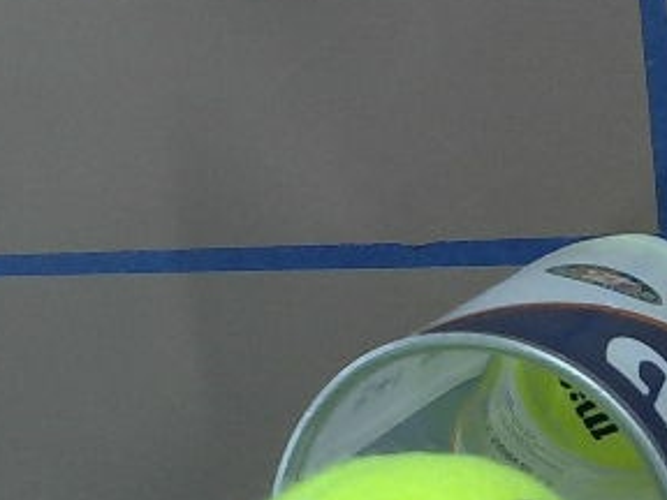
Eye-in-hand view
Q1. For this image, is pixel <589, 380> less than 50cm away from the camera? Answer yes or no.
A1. yes

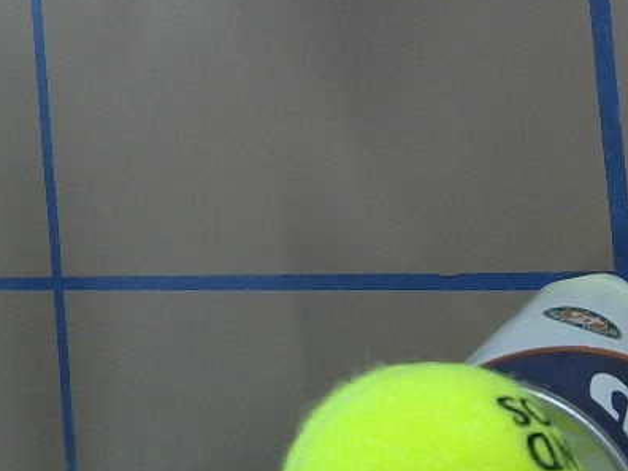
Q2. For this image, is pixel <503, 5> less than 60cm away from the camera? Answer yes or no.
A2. yes

